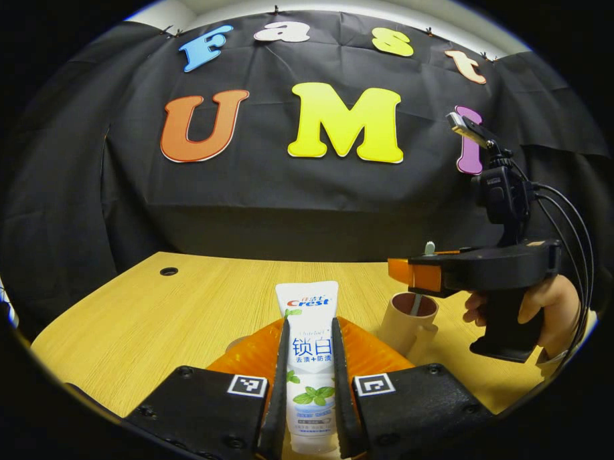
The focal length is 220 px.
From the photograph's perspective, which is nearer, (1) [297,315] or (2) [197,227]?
(1) [297,315]

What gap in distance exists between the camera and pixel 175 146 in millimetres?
529

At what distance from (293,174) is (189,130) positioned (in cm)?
38.7

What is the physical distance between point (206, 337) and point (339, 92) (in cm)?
80.1

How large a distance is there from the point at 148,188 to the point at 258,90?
0.501 meters

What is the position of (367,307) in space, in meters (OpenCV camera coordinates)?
(0.121, 0.179, 0.390)

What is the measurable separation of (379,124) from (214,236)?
0.658 metres

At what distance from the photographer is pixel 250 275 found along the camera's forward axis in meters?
0.517

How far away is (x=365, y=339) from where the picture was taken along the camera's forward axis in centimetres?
10.2

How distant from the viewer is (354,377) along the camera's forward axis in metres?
0.063

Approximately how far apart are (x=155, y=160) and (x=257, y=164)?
352 millimetres

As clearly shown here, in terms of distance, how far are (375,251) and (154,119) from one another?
3.027ft

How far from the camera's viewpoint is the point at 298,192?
23.92 inches

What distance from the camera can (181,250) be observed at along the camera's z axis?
0.605 meters

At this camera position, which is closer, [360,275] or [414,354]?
[414,354]

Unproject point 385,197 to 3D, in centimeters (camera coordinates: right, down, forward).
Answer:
(24.1, -11.4, 61.6)

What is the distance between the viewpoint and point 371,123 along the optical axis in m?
0.577

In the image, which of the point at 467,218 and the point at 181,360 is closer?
the point at 181,360

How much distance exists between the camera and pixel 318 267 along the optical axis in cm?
59.5

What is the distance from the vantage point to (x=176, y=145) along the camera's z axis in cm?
52.8

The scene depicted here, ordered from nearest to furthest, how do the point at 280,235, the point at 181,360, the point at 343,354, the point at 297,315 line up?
the point at 343,354 → the point at 297,315 → the point at 181,360 → the point at 280,235

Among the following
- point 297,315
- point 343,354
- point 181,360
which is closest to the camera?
point 343,354

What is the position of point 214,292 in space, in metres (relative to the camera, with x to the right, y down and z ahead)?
(-0.202, 0.154, 0.414)
